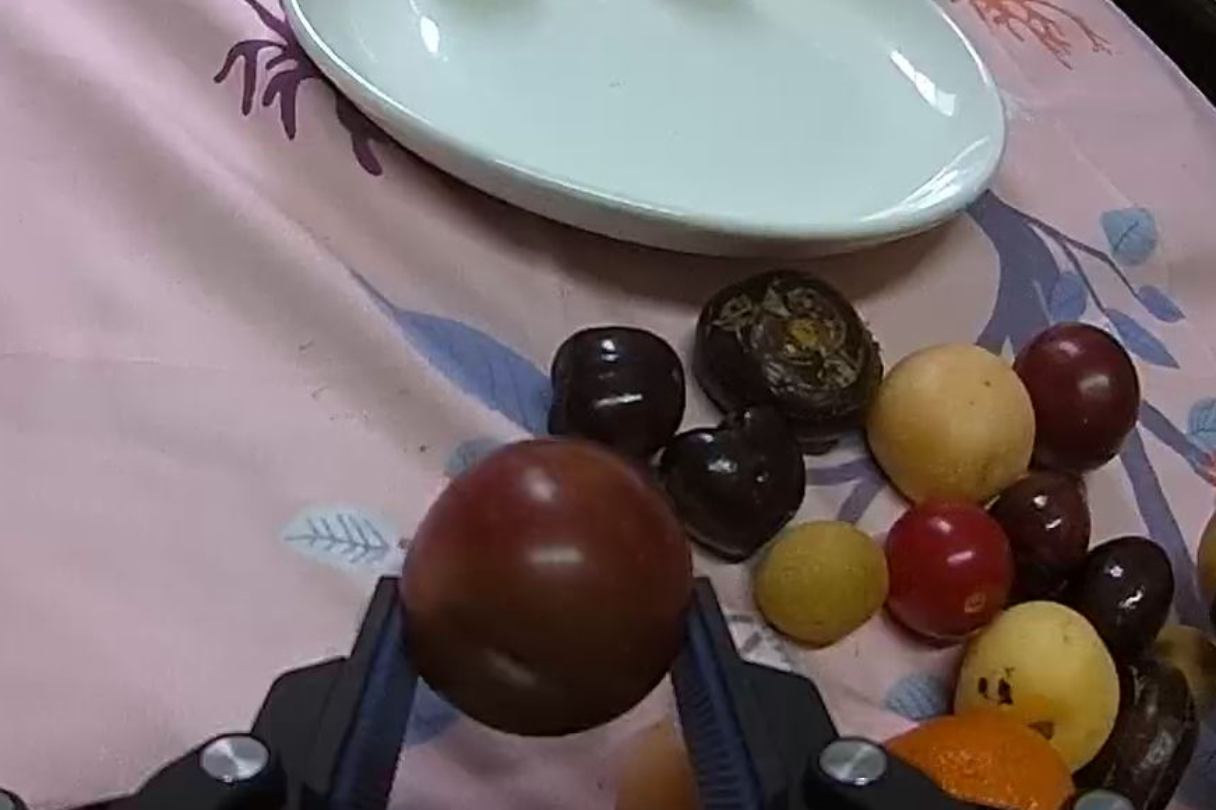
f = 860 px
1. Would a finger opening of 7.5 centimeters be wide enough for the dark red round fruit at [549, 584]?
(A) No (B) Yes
(B)
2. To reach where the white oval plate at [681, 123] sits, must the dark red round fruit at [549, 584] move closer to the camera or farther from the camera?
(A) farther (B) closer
(A)
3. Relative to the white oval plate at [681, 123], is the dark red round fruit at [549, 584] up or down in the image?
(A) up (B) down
(B)
